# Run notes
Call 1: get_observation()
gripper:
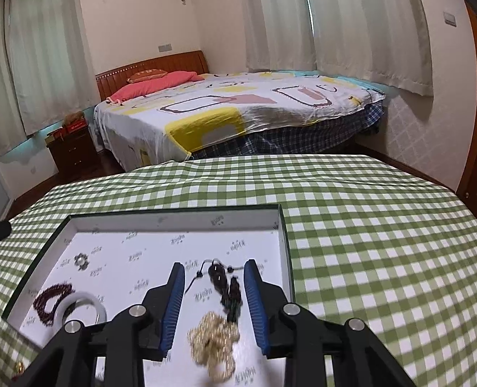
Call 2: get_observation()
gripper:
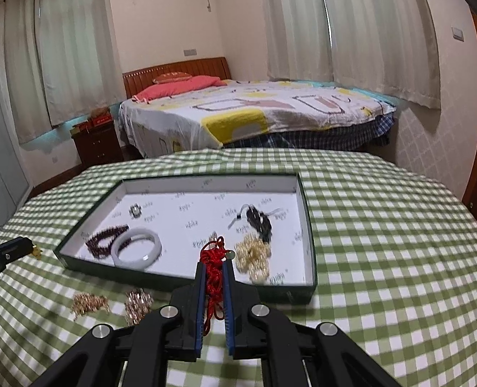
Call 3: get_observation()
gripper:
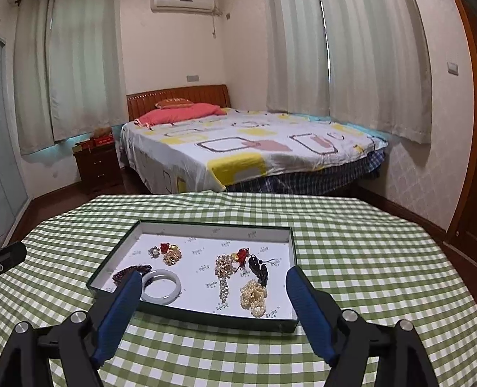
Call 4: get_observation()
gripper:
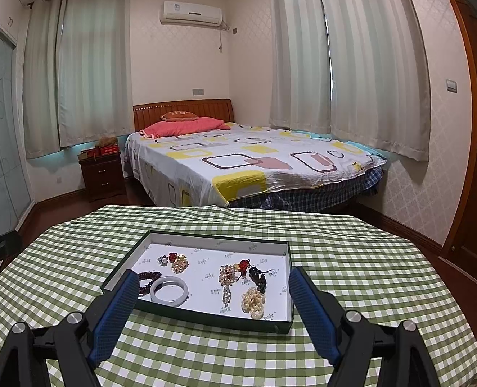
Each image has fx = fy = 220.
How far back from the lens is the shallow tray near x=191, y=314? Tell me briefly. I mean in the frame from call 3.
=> Somewhere near 9.8 in.
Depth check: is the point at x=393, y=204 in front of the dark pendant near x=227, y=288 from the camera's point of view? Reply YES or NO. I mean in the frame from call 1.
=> NO
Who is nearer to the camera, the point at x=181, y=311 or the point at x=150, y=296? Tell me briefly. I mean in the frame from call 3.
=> The point at x=181, y=311 sits closer.
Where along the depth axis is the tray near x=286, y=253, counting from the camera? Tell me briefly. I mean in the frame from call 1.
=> About 7.8 in from the camera.
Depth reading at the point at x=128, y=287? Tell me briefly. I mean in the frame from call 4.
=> It's roughly 3.5 in from the lens.
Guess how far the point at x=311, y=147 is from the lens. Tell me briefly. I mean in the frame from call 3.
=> Roughly 41.2 in.
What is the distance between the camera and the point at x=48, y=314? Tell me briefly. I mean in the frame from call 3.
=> 9.0 in or so.
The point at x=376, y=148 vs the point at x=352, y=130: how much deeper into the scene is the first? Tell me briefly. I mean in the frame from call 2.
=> Something like 19.0 in.
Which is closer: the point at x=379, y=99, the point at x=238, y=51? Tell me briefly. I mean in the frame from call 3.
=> The point at x=379, y=99 is nearer.
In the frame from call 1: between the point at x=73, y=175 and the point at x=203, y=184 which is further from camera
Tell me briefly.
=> Looks like the point at x=73, y=175.
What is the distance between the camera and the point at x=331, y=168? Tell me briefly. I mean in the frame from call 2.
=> That's 16.4 in.
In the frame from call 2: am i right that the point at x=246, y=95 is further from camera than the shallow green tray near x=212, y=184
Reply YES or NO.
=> YES
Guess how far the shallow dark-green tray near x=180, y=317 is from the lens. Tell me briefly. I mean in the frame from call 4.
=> That's 11.6 in.
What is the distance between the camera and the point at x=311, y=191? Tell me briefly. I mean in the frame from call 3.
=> Approximately 39.6 in.
